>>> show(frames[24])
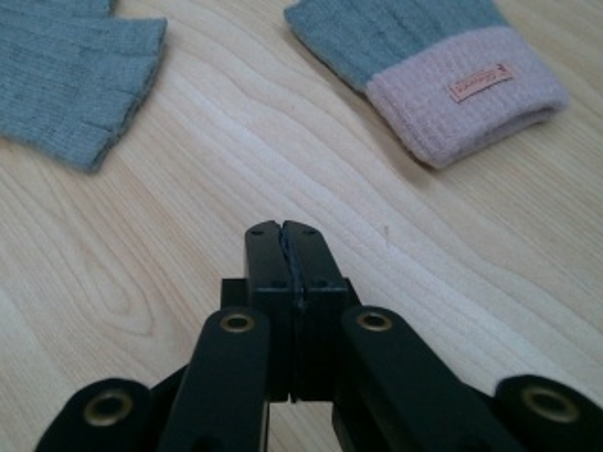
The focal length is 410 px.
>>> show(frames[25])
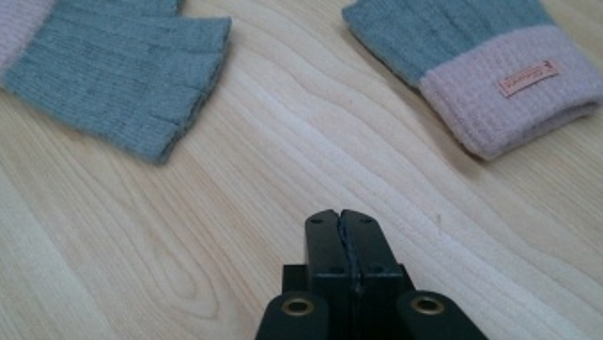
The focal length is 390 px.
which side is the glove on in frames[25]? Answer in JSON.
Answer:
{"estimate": "right"}
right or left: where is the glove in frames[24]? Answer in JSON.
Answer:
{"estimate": "right"}
